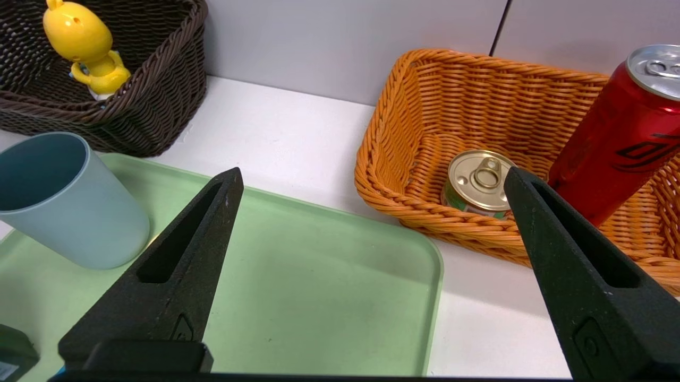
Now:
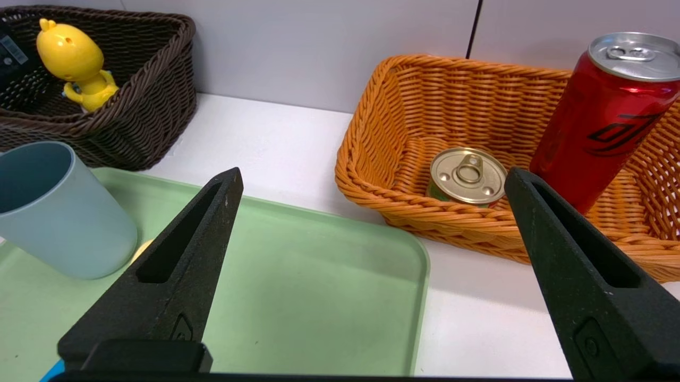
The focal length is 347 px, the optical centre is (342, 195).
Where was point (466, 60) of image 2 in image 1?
[490, 58]
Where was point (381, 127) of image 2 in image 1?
[399, 125]
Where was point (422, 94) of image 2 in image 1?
[441, 90]
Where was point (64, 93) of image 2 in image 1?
[70, 73]
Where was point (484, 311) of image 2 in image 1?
[494, 317]
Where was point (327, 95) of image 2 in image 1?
[341, 85]
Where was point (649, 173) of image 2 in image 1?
[668, 182]
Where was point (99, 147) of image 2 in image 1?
[110, 134]
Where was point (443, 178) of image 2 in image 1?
[460, 182]
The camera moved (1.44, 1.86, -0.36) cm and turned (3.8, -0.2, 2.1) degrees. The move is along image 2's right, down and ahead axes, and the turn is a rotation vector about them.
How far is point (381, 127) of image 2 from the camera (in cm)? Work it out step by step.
In image 1: (399, 125)
Lens distortion: small
With the camera's turn undone = (399, 125) rotated by (-3.8, 0.2, -2.1) degrees = (397, 147)
Disparity in y = 147 - 127 = 20 px
Pixels from centre = 147 - 195 = -48 px
Depth = (focal length · move down - pixels from centre · move ahead) / disparity = (347 · 1.86 - (-48) · (-0.36)) / 20 = (645.42 - 17.28) / 20 = 628.14 / 20 = 31.4 cm
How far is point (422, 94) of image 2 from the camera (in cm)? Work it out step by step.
In image 1: (441, 90)
Lens distortion: small
With the camera's turn undone = (441, 90) rotated by (-3.8, 0.2, -2.1) degrees = (437, 111)
Disparity in y = 111 - 94 = 17 px
Pixels from centre = 111 - 195 = -84 px
Depth = (focal length · move down - pixels from centre · move ahead) / disparity = (347 · 1.86 - (-84) · (-0.36)) / 17 = (645.42 - 30.24) / 17 = 615.18 / 17 = 36.2 cm
